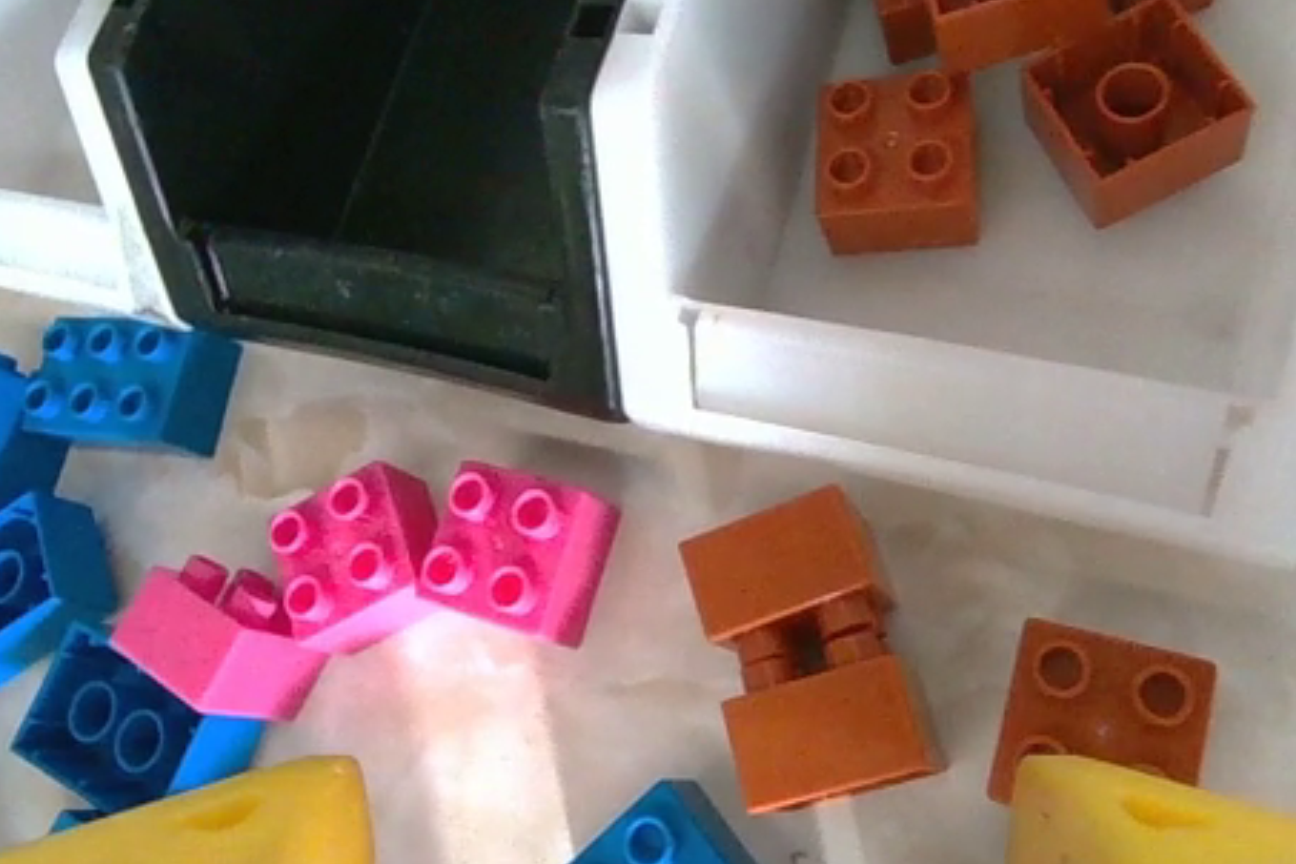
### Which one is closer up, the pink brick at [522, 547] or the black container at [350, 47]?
the pink brick

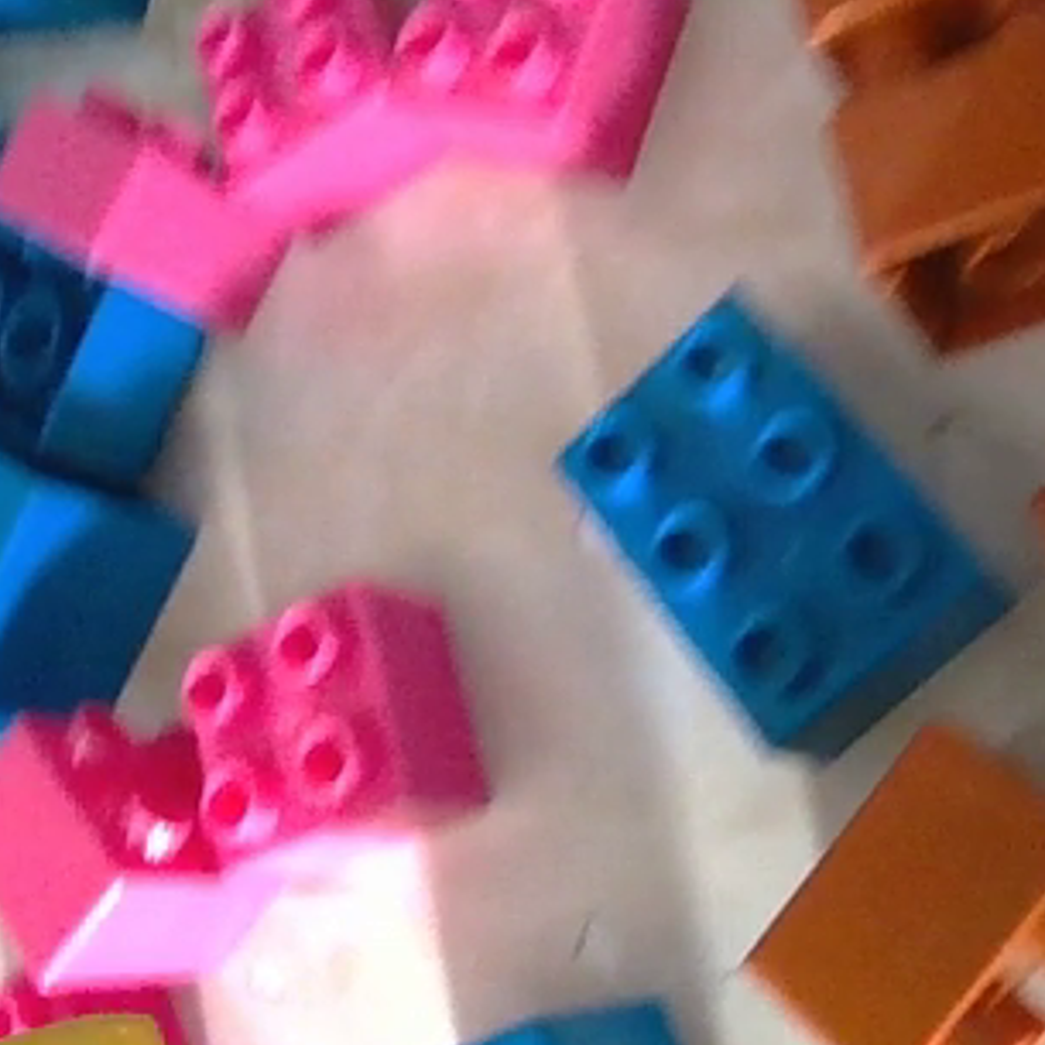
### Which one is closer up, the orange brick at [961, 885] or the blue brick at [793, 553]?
the orange brick

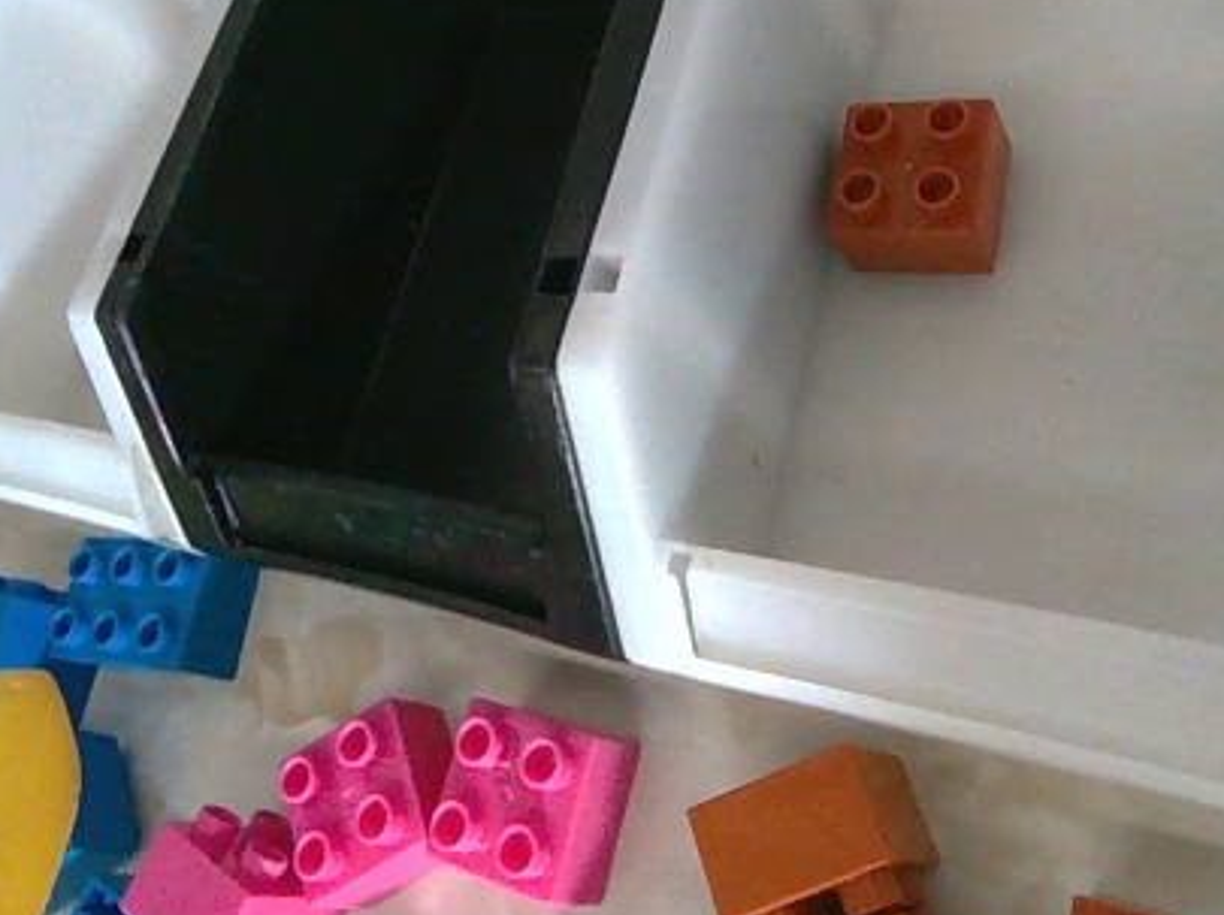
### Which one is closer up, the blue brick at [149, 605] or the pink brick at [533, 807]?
the pink brick

